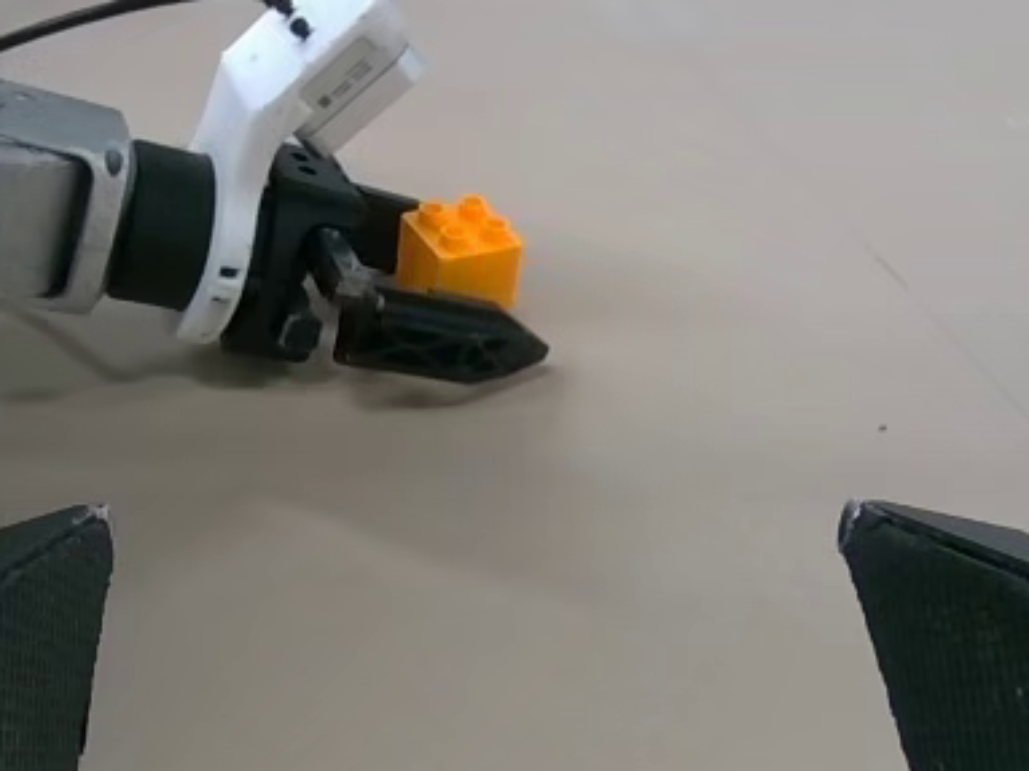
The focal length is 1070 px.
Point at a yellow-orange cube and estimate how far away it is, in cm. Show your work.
Position in the image: (460, 248)
Edge pixels: (402, 233), (520, 257)
Span in pixels = √((520 − 402)² + (257 − 233)²) = 120 px
Physical span ≈ 4.0 cm
Distance = focal length × physical span / span in pixels = 1070 × 4.0 / 120 = 35.7 cm
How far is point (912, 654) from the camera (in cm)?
8.9
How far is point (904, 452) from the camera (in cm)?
33.4
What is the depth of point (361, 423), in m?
0.325
